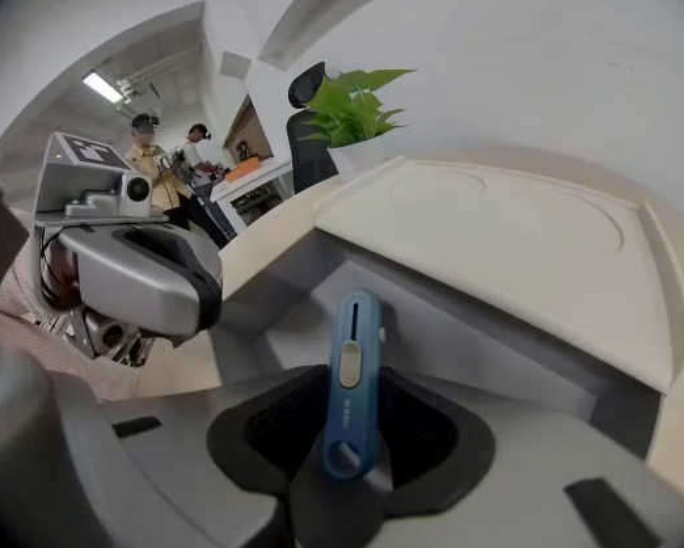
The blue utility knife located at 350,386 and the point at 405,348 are 5 cm apart.
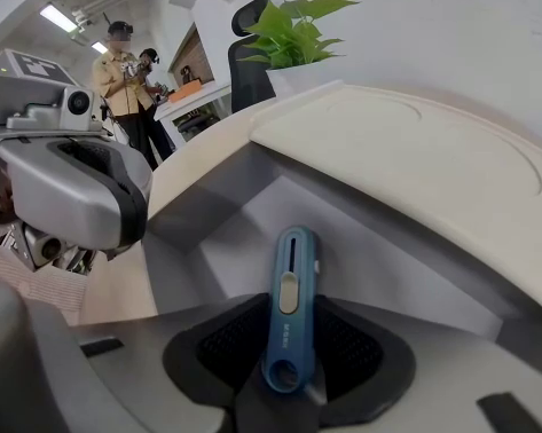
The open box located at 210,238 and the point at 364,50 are 77 cm apart.
